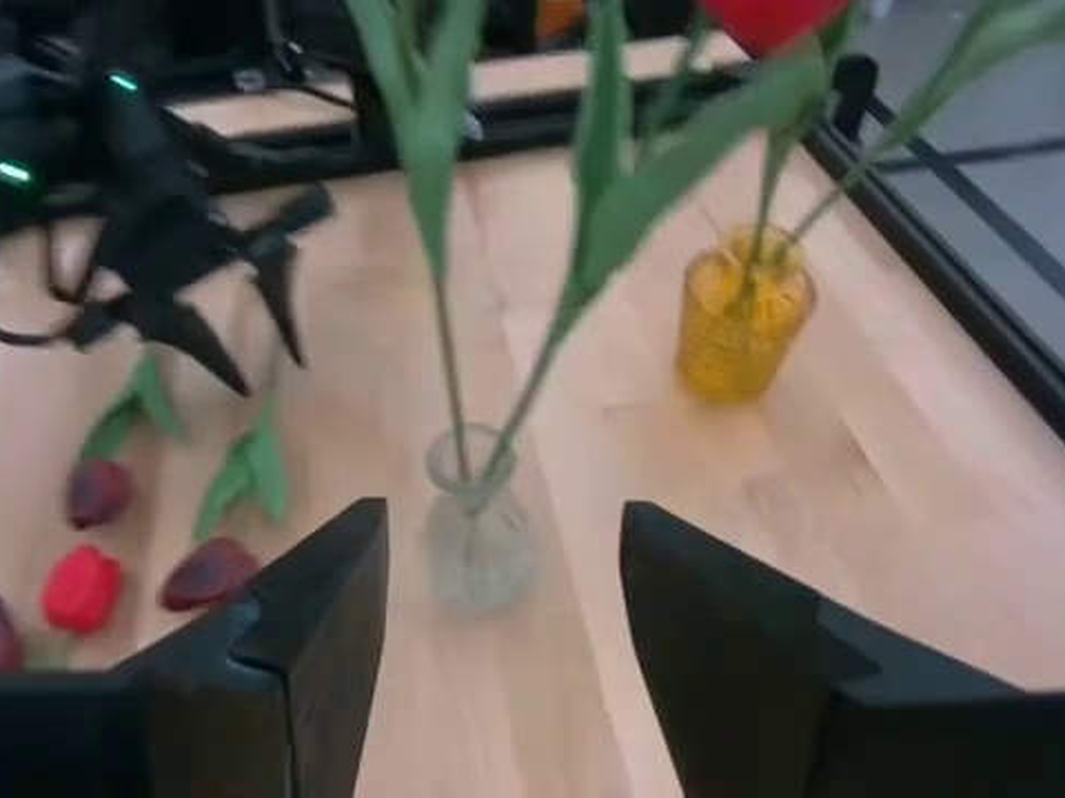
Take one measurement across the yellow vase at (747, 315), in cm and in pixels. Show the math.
True span: about 6.7 cm
Edges: (684, 310), (805, 321)
Span in pixels = sqrt((805 - 684)^2 + (321 - 310)^2) = 121 px
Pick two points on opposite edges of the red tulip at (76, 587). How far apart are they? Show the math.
True span: about 3.5 cm
Edges: (50, 574), (111, 605)
Span in pixels = sqrt((111 - 50)^2 + (605 - 574)^2) = 68 px
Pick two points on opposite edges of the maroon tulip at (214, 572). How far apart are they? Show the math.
True span: about 4.4 cm
Edges: (177, 610), (241, 546)
Span in pixels = sqrt((241 - 177)^2 + (610 - 546)^2) = 91 px
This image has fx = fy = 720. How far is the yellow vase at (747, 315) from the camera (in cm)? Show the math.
Distance = focal length * true span / span in pixels = 720 * 6.7 / 121 = 39.9 cm
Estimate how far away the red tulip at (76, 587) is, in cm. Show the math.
Distance = focal length * true span / span in pixels = 720 * 3.5 / 68 = 37.1 cm
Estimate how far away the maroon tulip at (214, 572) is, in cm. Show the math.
Distance = focal length * true span / span in pixels = 720 * 4.4 / 91 = 34.8 cm
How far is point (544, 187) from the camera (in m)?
0.618
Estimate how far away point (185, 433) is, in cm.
47.0
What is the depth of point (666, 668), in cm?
8.8
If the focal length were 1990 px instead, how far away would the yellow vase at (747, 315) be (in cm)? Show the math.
Distance = focal length * true span / span in pixels = 1990 * 6.7 / 121 = 110.2 cm
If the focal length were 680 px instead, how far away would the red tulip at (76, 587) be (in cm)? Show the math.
Distance = focal length * true span / span in pixels = 680 * 3.5 / 68 = 35.0 cm
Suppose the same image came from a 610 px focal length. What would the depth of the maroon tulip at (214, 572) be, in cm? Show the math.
Distance = focal length * true span / span in pixels = 610 * 4.4 / 91 = 29.5 cm
